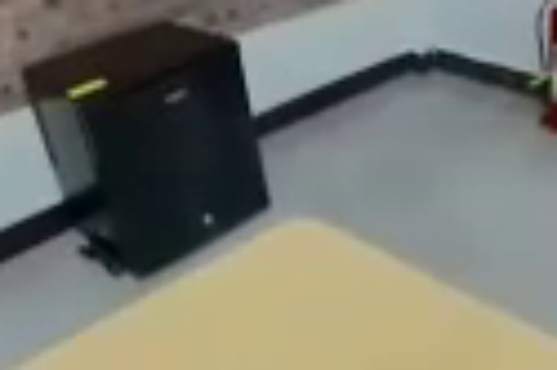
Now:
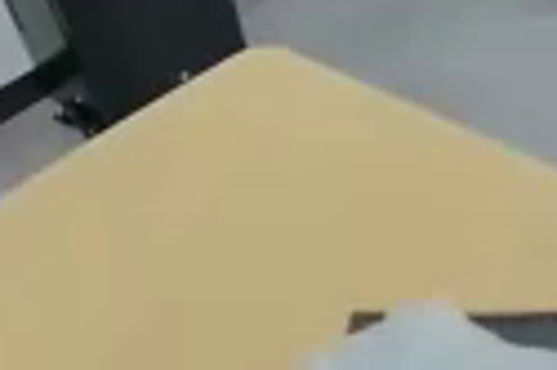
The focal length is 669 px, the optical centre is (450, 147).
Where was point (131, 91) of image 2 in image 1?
[157, 234]
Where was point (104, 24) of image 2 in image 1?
[136, 168]
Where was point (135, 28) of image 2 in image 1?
[165, 174]
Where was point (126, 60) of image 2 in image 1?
[154, 202]
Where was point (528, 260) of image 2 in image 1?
out of view
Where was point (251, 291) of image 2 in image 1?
out of view
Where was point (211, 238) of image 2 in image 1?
out of view
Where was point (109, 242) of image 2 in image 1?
out of view
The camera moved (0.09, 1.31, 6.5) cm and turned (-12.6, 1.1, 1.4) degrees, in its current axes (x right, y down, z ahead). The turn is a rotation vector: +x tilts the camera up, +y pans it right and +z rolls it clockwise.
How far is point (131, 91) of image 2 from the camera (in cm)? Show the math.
In image 1: (157, 234)
Lens distortion: too large to triangulate
Estimated depth ≈ 142.1 cm
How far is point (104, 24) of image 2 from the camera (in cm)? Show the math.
In image 1: (136, 168)
Lens distortion: too large to triangulate
Estimated depth ≈ 130.6 cm
